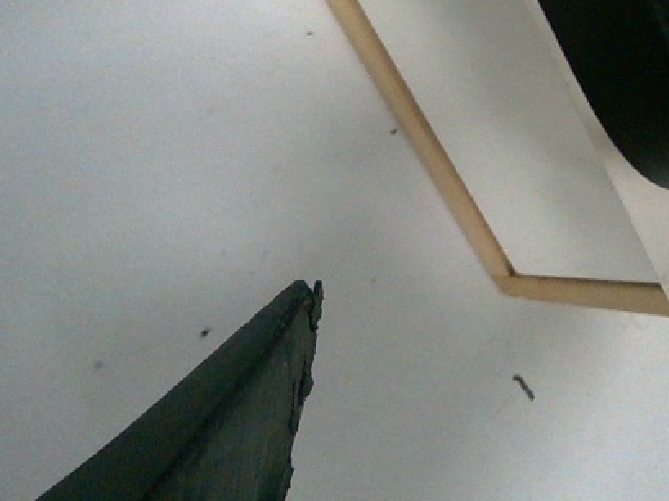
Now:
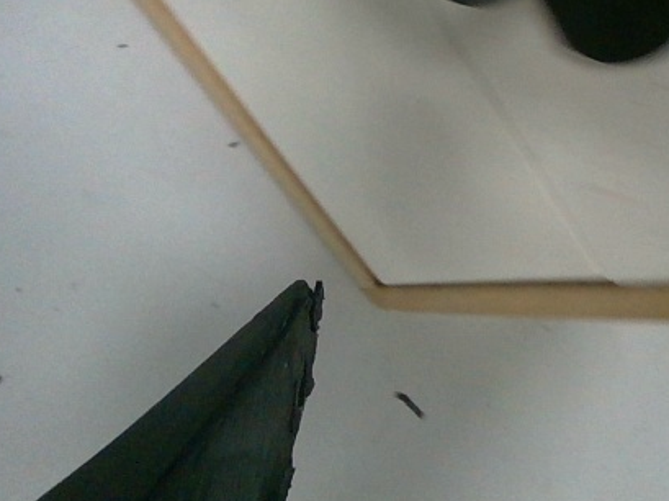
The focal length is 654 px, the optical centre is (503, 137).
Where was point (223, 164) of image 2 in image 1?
[385, 149]
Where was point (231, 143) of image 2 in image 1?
[392, 130]
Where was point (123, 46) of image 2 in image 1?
[311, 34]
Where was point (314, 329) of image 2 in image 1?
on the gripper
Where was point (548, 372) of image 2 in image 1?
[637, 366]
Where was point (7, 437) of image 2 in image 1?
hidden
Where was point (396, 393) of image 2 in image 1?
[514, 376]
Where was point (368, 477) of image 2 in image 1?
[487, 449]
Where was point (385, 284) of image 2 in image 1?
[517, 273]
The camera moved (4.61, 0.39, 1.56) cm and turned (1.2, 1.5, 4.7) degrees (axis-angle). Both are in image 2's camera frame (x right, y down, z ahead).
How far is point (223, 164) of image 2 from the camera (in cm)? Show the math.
Same point in image 1: (385, 149)
Lens distortion: small
With the camera's turn undone = (385, 149) rotated by (-1.2, -1.5, -4.7) degrees = (369, 173)
Shift in x = 369 - 223 = 146 px
Pixels from centre = 369 - 503 = -134 px
Depth = (focal length · move right - pixels from centre · move ahead) / shift = (654 · 4.61 - (-134) · 1.56) / 146 = (3014.94 - (-209.04)) / 146 = 3223.98 / 146 = 22.1 cm
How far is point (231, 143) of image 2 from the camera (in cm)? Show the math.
Same point in image 1: (392, 130)
Lens distortion: small
With the camera's turn undone = (392, 130) rotated by (-1.2, -1.5, -4.7) degrees = (375, 154)
Shift in x = 375 - 231 = 144 px
Pixels from centre = 375 - 503 = -128 px
Depth = (focal length · move right - pixels from centre · move ahead) / shift = (654 · 4.61 - (-128) · 1.56) / 144 = (3014.94 - (-199.68)) / 144 = 3214.62 / 144 = 22.3 cm
